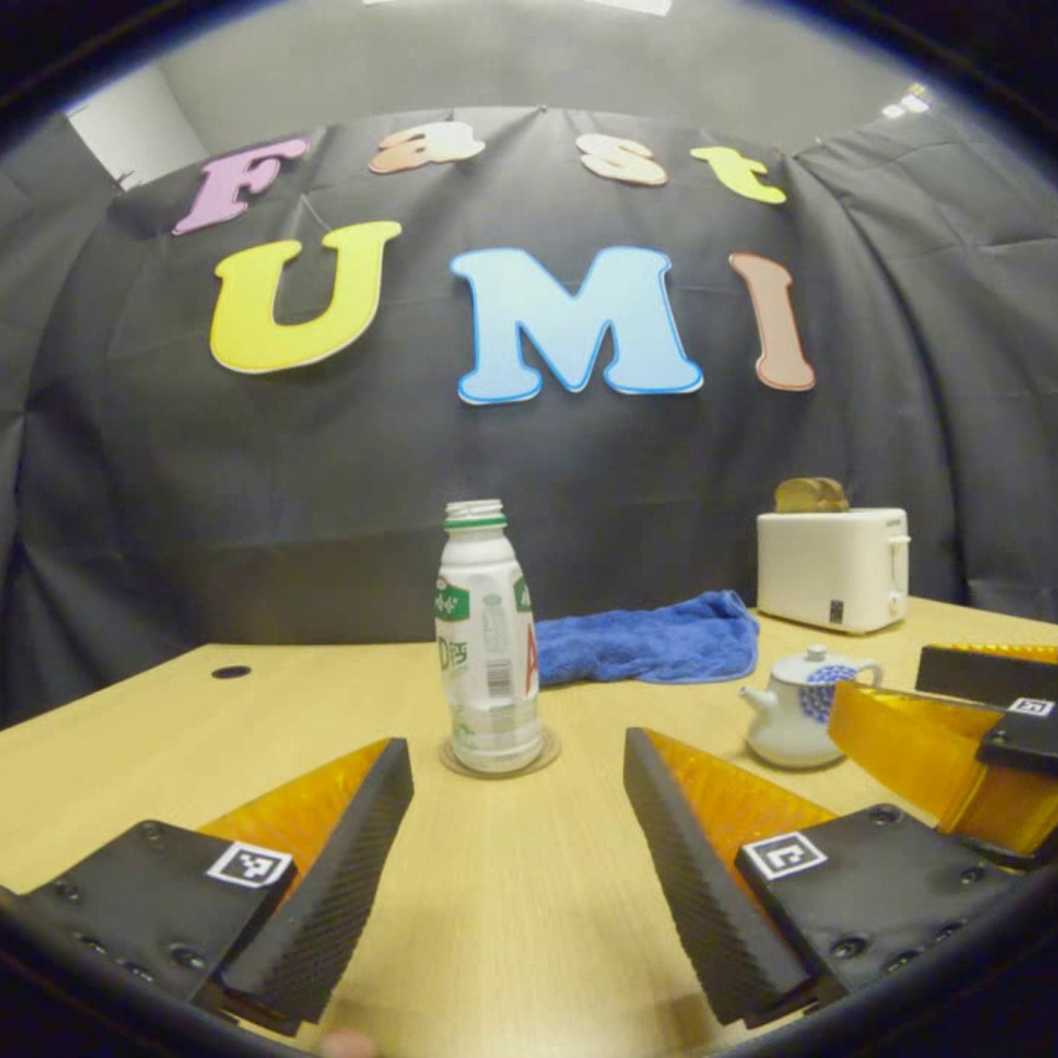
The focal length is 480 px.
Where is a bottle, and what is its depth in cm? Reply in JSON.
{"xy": [484, 651], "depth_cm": 28.1}
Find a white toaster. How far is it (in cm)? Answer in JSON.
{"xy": [830, 556], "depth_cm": 49.9}
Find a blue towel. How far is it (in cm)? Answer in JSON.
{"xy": [681, 644], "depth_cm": 49.7}
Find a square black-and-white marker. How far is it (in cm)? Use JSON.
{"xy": [785, 854], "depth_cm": 5.9}
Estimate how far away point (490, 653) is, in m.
0.282
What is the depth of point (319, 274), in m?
0.628
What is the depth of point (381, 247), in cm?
63.7
